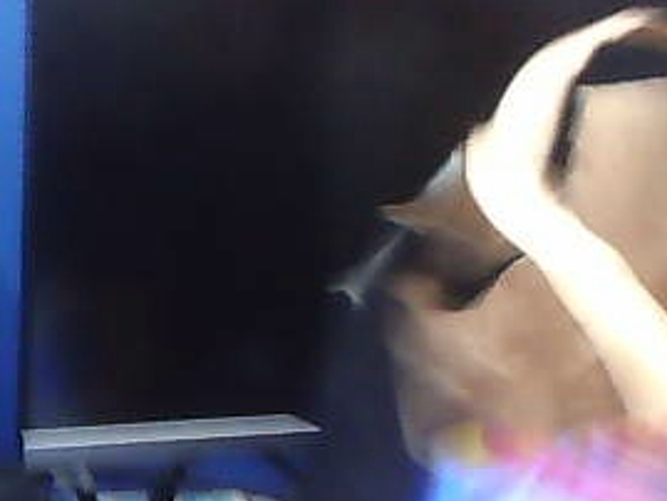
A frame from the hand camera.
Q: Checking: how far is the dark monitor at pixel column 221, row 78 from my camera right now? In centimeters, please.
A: I'd estimate 50.7 cm.
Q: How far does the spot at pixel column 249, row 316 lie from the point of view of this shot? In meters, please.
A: 0.544 m from the camera.
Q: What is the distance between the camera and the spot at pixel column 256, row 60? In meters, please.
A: About 0.511 m from the camera.
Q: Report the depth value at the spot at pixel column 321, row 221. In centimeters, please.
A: Approximately 54.6 cm.
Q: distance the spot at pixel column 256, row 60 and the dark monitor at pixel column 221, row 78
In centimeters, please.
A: About 1.8 cm apart.
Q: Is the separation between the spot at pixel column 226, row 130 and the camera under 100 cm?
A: Yes
